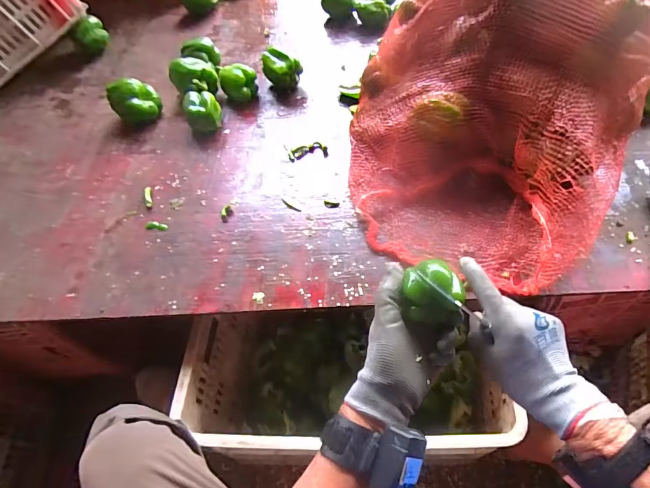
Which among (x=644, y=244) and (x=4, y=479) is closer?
(x=644, y=244)

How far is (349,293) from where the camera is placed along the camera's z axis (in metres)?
0.61

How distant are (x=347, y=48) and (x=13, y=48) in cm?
67.9

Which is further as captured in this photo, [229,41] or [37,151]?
[229,41]

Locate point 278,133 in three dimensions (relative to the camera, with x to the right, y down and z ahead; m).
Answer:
(-0.085, -0.217, 0.845)

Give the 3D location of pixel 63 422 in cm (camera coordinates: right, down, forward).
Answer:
(-53.3, 37.4, 89.9)

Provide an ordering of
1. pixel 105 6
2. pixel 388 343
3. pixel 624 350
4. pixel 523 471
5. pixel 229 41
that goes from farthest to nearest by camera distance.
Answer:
pixel 105 6
pixel 229 41
pixel 523 471
pixel 624 350
pixel 388 343

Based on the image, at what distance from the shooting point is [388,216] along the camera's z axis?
682 mm

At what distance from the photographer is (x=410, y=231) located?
0.66m

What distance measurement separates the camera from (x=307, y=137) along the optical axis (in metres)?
0.82

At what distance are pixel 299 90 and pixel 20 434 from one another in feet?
2.90

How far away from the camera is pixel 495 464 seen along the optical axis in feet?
2.38

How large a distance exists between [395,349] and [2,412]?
860mm

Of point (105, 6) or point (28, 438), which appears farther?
point (105, 6)

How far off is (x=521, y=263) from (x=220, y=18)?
966mm

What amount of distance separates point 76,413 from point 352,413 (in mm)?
814

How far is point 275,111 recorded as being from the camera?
89.2cm

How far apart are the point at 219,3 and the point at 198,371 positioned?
0.96m

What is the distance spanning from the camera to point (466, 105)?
624mm

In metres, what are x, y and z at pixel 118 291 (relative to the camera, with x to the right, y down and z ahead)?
(-0.310, 0.075, 0.667)

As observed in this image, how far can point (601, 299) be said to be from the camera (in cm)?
56.9

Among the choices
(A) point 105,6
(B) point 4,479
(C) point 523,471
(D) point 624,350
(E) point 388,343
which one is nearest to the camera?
(E) point 388,343

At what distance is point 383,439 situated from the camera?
0.32 meters
